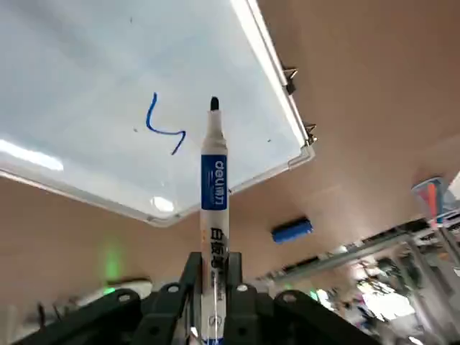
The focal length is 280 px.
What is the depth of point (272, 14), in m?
0.226
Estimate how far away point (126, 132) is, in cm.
29.1
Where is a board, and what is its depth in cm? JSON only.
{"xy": [87, 65], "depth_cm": 21.2}
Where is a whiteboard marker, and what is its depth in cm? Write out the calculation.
Pixel: (214, 195)
Edge pixels: (200, 220), (228, 220)
Size in the image = 228 - 200 = 28 px
Real size ≈ 1.4 cm
Distance from the camera = focal length · real size / size in the image = 280 · 1.4 / 28 = 14.0 cm
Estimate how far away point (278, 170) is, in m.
0.443
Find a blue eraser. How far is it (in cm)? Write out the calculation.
Pixel: (291, 230)
Edge pixels: (272, 237), (310, 224)
Size in the image = √((310 - 272)² + (237 - 224)²) = 40 px
Real size ≈ 10.7 cm
Distance from the camera = focal length · real size / size in the image = 280 · 10.7 / 40 = 74.9 cm
